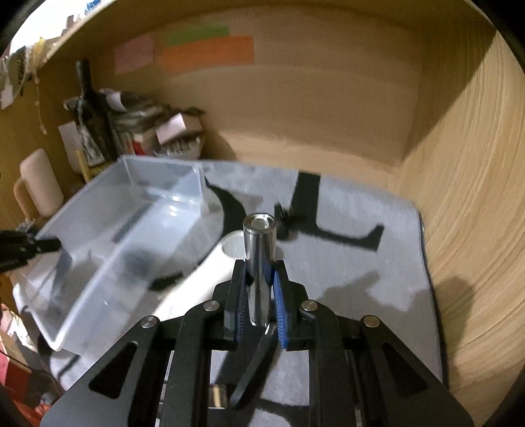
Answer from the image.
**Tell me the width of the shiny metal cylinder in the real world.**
0.015 m.

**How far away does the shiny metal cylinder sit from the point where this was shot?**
0.096 m.

